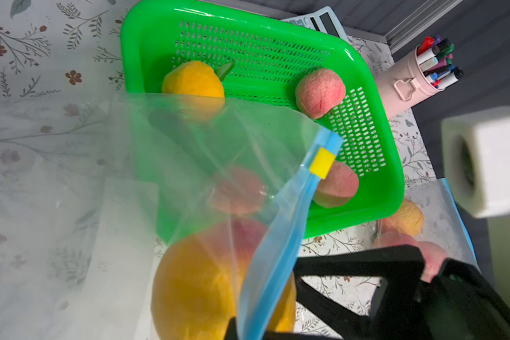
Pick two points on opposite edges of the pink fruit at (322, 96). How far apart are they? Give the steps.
Actual size ≈ 6.1 cm
Edges: (306, 75), (331, 108)
Size in pixels = √((331 - 306)² + (108 - 75)²) = 41 px
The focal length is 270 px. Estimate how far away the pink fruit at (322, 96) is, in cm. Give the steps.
Depth = focal length · actual size / size in pixels = 270 · 6.1 / 41 = 40.2 cm
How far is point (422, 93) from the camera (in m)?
0.510
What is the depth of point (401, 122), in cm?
62.7
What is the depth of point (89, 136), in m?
0.298
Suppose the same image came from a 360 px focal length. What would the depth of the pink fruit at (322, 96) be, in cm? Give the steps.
Depth = focal length · actual size / size in pixels = 360 · 6.1 / 41 = 53.6 cm
